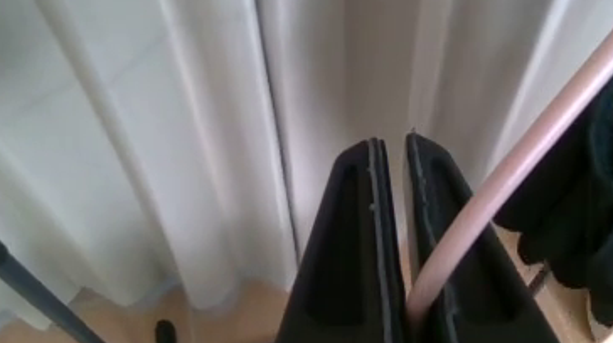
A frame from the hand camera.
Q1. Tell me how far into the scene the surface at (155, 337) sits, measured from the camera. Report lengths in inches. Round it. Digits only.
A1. 51

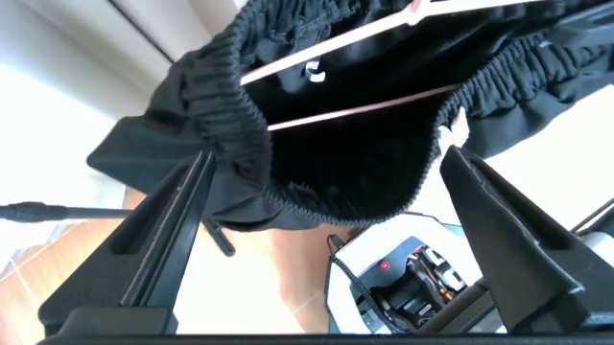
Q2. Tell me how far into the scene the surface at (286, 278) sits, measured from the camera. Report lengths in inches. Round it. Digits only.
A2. 48

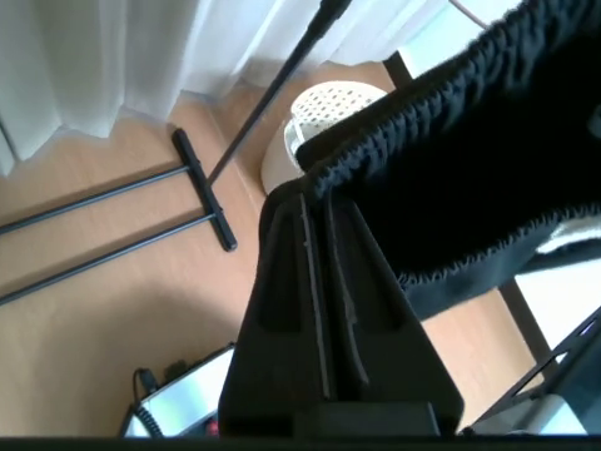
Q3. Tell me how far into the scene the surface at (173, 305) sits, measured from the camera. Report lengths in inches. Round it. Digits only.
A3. 43

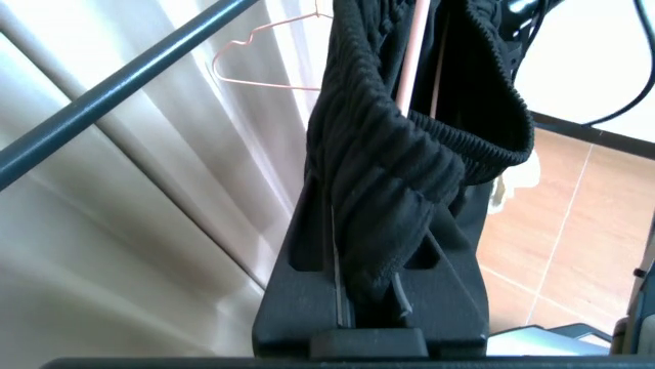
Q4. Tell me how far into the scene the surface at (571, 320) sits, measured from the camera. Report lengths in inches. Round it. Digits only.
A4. 44

